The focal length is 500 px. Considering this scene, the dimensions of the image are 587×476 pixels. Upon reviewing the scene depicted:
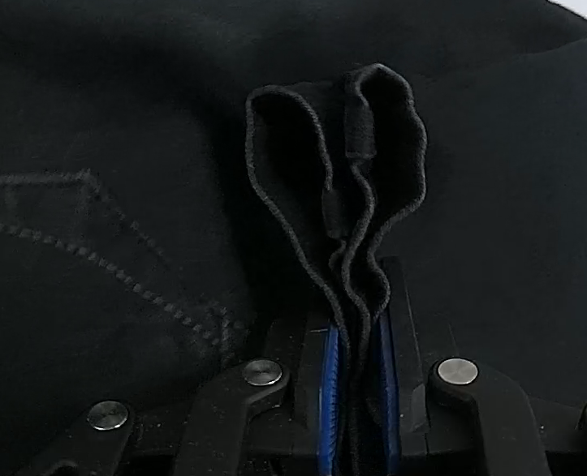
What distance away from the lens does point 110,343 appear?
11.0cm

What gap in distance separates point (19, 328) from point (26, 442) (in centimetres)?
2.7

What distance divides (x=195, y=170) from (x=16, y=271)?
2.05 inches

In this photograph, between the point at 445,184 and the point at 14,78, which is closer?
the point at 14,78

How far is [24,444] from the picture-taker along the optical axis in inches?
3.88

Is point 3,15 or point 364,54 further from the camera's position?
point 364,54

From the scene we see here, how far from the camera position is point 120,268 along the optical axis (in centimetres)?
11.3

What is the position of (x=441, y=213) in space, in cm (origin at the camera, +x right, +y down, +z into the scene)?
(4.9, -0.7, 16.1)

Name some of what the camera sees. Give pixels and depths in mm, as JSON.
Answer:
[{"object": "pants", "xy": [347, 157], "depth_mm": 129}]

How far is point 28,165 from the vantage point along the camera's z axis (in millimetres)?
107

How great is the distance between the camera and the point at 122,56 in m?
0.11

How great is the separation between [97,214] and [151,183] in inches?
0.64

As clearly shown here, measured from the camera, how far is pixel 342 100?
0.13m

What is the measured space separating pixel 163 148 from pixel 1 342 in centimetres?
6.3

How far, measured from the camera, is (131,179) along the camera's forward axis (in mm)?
118

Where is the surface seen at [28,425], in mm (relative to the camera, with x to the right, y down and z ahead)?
(-62, 46, 99)

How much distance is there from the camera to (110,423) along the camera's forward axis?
0.09 meters
